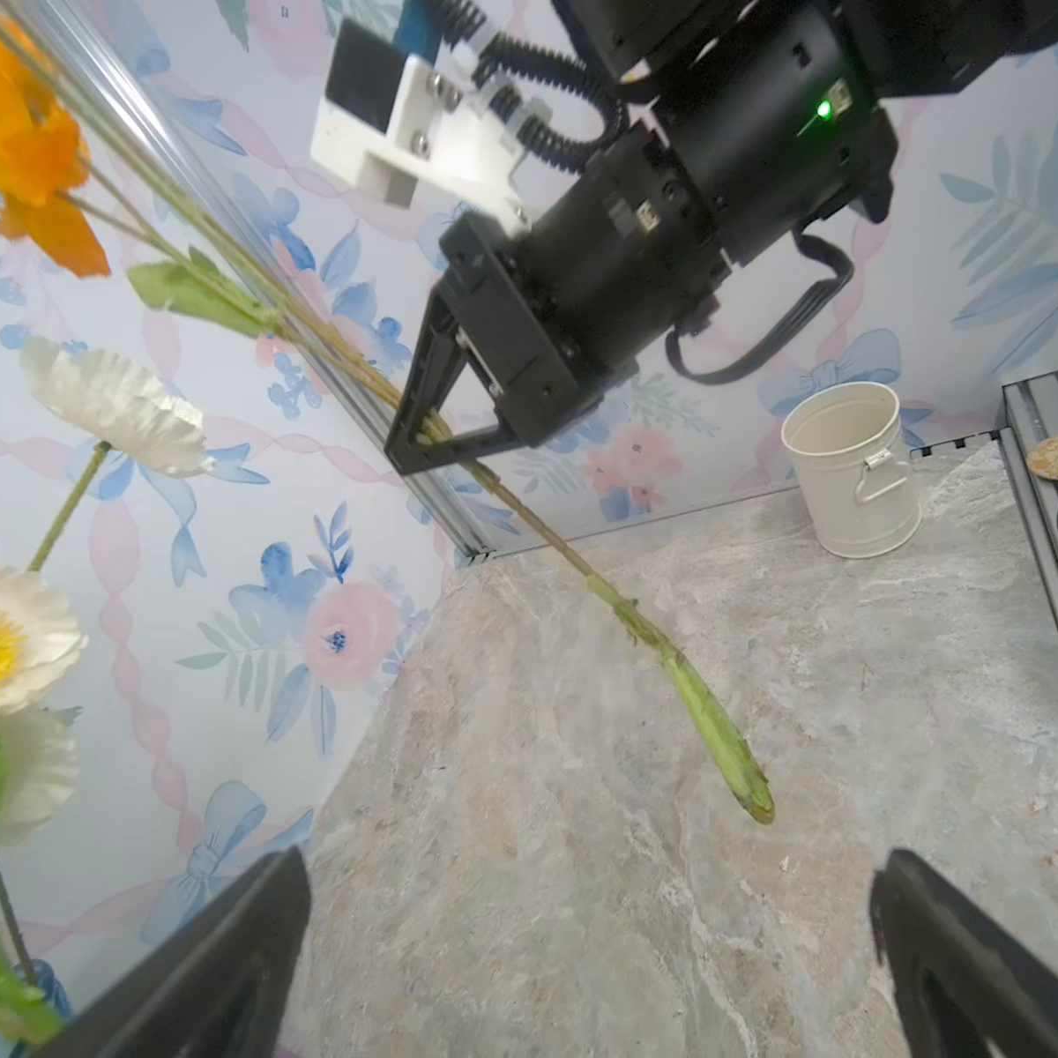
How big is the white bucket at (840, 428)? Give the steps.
True size ≈ 14.6 cm
Edges: (834, 386), (867, 556)
Size in the image = √((867 - 834)² + (556 - 386)²) = 173 px
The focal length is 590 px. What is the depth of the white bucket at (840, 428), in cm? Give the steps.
Distance from the camera = focal length × true size / size in the image = 590 × 14.6 / 173 = 49.8 cm
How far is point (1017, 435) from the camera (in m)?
0.558
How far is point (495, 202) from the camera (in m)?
0.201
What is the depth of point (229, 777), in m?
0.629
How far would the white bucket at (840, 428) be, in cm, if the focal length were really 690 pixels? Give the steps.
Distance from the camera = focal length × true size / size in the image = 690 × 14.6 / 173 = 58.2 cm
